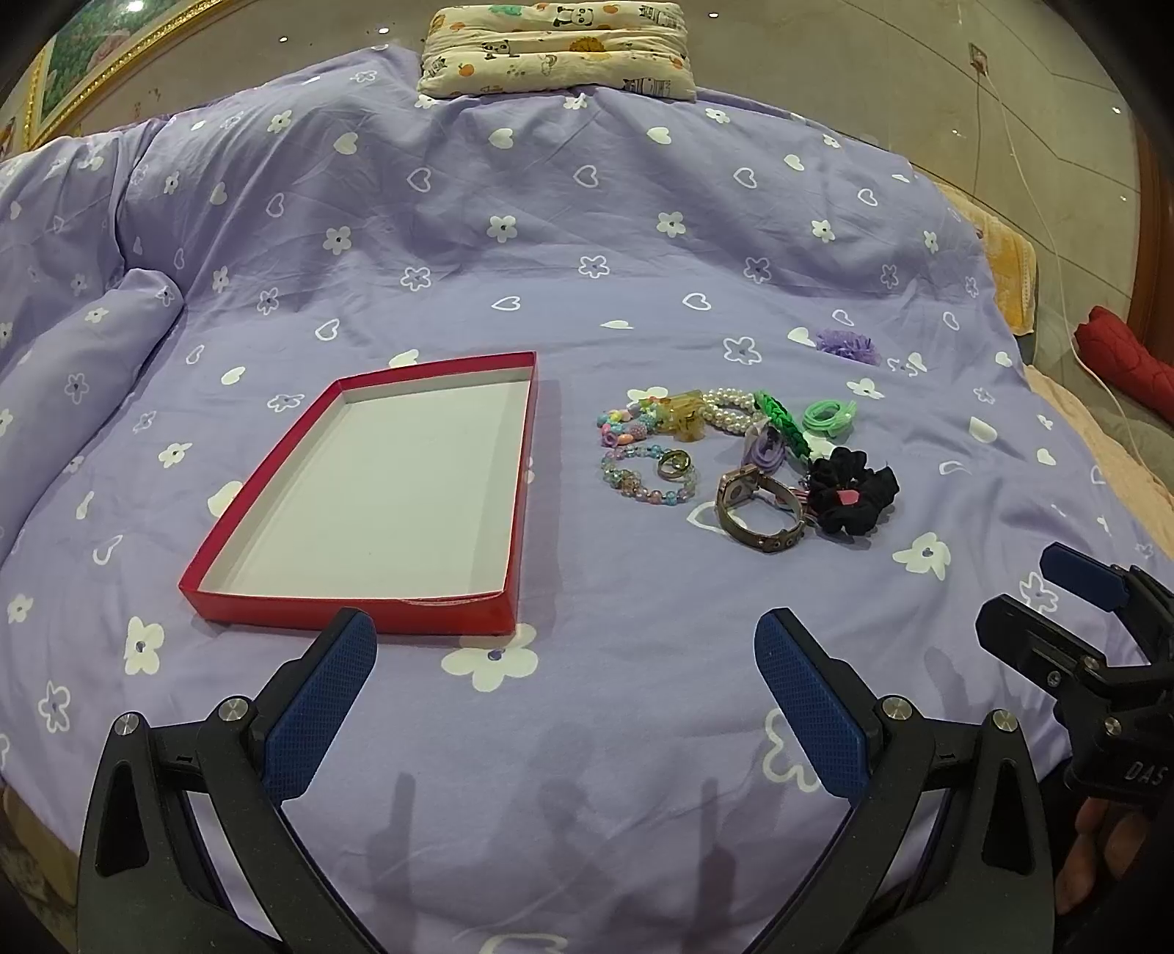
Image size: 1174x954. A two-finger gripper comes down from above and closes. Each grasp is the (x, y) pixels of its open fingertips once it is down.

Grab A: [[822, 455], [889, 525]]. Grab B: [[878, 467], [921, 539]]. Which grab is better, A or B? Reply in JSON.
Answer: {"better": "A", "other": "off_balance"}

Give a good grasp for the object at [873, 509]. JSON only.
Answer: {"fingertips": [[803, 465], [836, 542]]}

